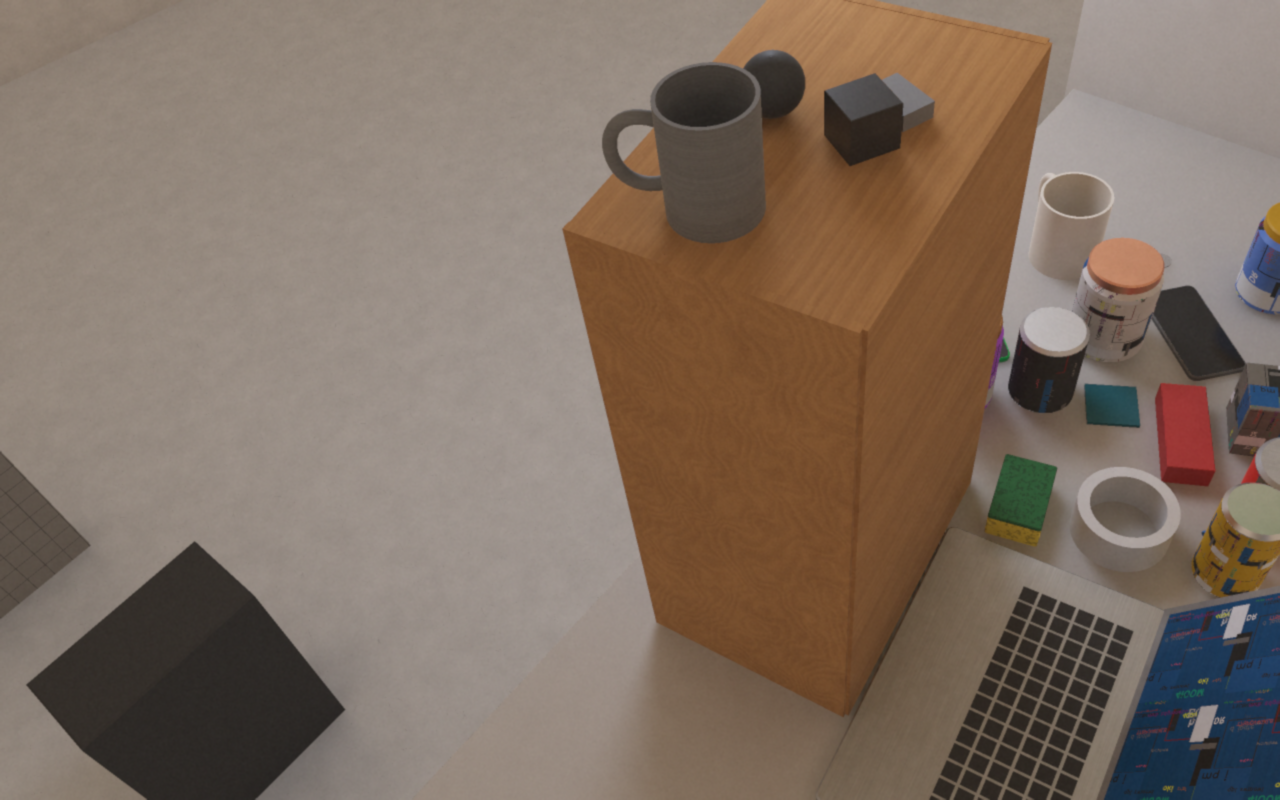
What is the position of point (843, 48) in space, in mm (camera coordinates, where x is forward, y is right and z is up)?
(851, 154, 267)

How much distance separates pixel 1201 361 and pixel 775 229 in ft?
2.685

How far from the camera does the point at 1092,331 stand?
1.314m

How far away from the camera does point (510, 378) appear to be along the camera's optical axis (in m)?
2.627

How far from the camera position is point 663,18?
347.6 centimetres

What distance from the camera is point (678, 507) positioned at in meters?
0.975

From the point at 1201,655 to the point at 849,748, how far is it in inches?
13.20

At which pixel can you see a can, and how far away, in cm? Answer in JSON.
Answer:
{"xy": [1239, 541], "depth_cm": 106.4}

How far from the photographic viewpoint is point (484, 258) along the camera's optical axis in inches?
113.98

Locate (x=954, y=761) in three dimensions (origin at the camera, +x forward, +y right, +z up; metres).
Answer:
(1.061, 0.297, -0.342)

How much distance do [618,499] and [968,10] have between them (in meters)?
1.933

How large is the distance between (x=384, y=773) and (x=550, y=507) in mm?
626

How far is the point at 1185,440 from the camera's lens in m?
1.229

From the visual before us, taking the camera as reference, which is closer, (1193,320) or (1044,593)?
(1044,593)

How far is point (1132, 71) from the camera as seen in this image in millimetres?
1585

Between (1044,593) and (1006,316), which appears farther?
(1006,316)

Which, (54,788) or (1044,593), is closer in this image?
(1044,593)

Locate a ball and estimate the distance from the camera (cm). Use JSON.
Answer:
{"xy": [777, 82], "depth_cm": 77.3}

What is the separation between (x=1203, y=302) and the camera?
1.374m
